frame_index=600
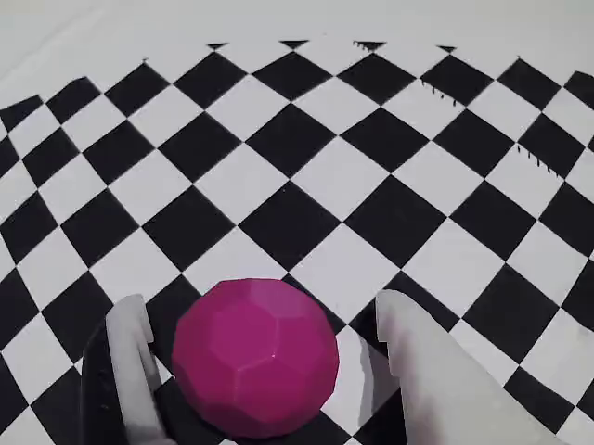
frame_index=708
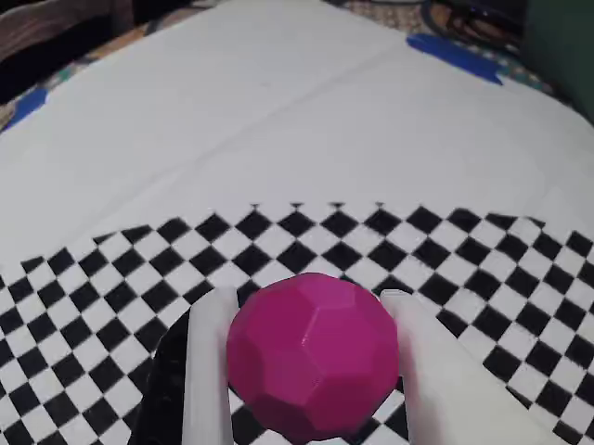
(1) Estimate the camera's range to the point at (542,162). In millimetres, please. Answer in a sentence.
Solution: The distance from the camera to the point at (542,162) is 382mm.
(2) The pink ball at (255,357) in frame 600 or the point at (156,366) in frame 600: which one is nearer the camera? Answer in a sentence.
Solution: Of the two, the pink ball at (255,357) in frame 600 and the point at (156,366) in frame 600, the one nearest the camera is the pink ball at (255,357) in frame 600.
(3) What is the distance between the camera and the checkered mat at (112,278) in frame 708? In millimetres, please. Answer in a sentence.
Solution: The distance between the lens and the checkered mat at (112,278) in frame 708 is 305mm.
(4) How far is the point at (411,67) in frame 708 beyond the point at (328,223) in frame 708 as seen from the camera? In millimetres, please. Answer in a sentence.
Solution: The additional distance from the camera to the point at (411,67) in frame 708, beyond the point at (328,223) in frame 708, is 142mm.
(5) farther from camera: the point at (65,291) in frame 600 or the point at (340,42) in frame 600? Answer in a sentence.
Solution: Of the pair the point at (65,291) in frame 600 and the point at (340,42) in frame 600, the one farther out is the point at (340,42) in frame 600.
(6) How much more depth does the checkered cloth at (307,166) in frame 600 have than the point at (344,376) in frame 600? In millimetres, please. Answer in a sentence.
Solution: Taking the point at (344,376) in frame 600 as the reference, the checkered cloth at (307,166) in frame 600 is farther away by 31mm.
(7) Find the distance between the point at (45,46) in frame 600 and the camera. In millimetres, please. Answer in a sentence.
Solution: From where the picture was taken, the point at (45,46) in frame 600 is about 183mm away.
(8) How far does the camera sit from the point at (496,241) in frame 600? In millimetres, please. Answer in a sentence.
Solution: From the lens, the point at (496,241) in frame 600 is about 133mm away.
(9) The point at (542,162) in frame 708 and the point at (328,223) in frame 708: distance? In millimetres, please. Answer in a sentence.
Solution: distance from the point at (542,162) in frame 708 to the point at (328,223) in frame 708 is roughly 186mm
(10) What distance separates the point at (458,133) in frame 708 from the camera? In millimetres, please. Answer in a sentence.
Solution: The range from the camera to the point at (458,133) in frame 708 is 405mm.
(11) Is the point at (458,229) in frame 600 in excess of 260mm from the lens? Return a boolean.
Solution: false
